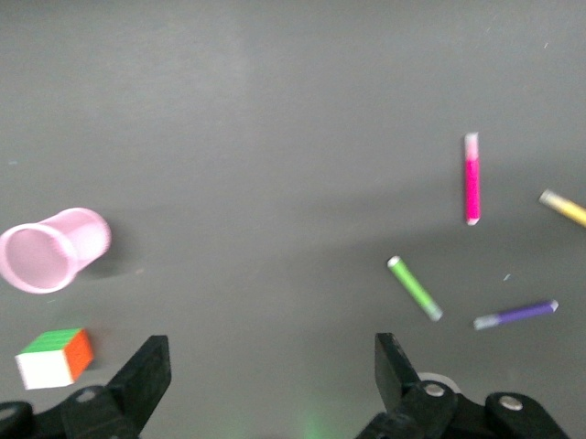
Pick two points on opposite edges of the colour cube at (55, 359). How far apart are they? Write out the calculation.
Real span ≈ 8.9 cm
Edge pixels: (47, 332), (63, 386)
Span in the image = √((63 - 47)² + (386 - 332)²) = 56 px
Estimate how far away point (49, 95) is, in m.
0.467
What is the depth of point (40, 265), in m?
0.474
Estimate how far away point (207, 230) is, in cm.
52.5
